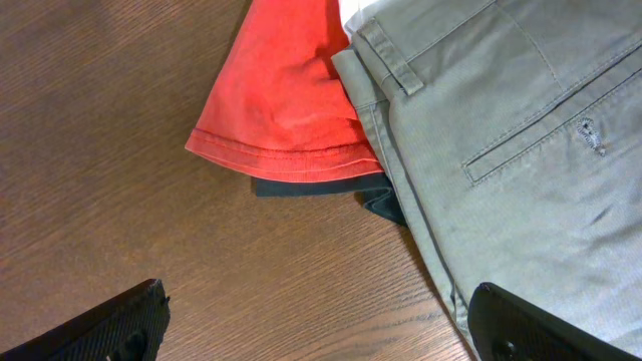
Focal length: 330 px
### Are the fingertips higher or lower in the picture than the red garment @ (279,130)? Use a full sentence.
In the picture, the fingertips appear lower than the red garment @ (279,130).

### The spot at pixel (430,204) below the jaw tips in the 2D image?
No.

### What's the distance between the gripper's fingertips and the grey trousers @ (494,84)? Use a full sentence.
The grey trousers are located 0.163 m from the end effector's fingertips.

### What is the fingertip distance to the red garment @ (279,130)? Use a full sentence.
The red garment sits 0.143 m from the gripper's fingertips.

